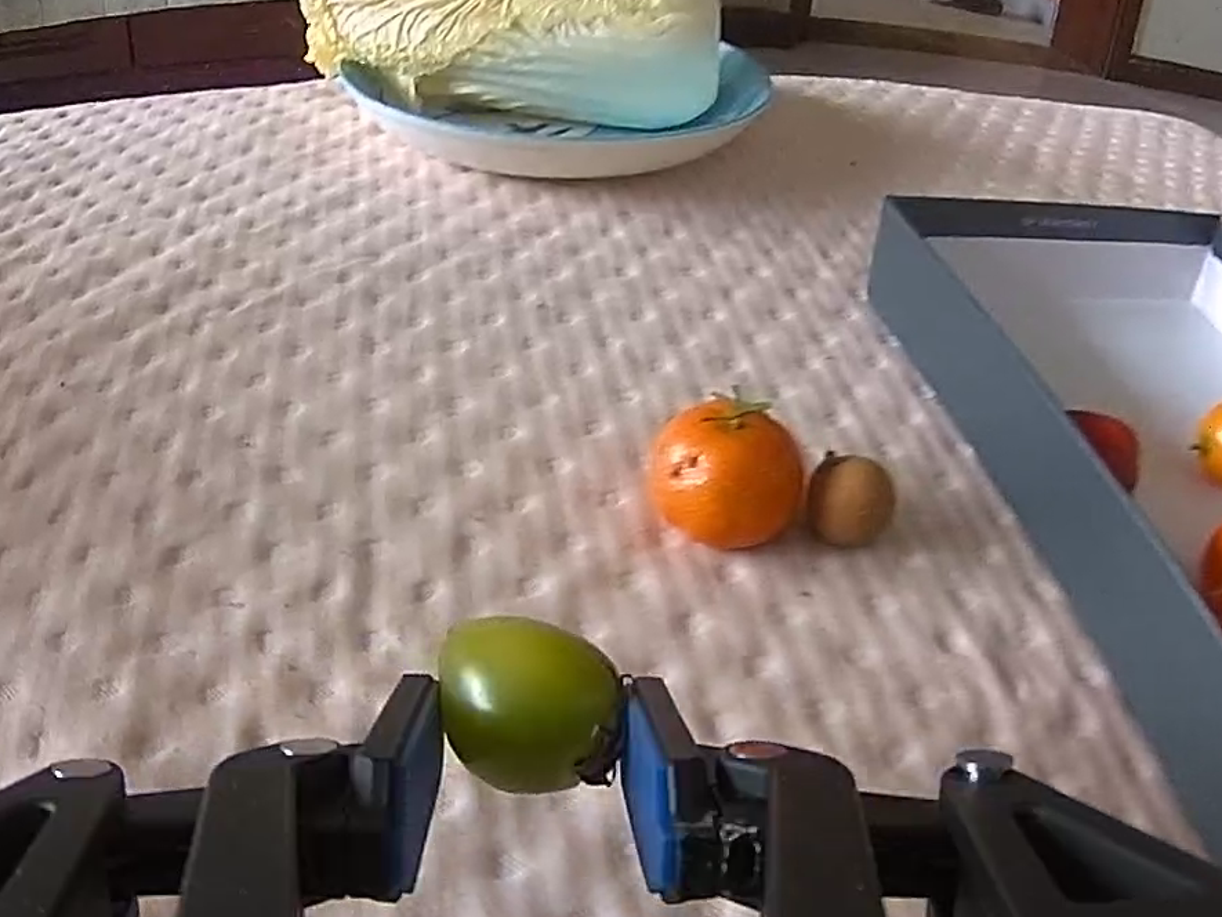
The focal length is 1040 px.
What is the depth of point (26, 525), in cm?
25.5
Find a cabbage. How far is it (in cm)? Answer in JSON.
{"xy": [554, 35], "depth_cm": 42.0}
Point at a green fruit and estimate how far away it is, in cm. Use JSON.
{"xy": [532, 695], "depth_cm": 13.9}
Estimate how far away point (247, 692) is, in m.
0.220
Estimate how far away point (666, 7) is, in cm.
41.6
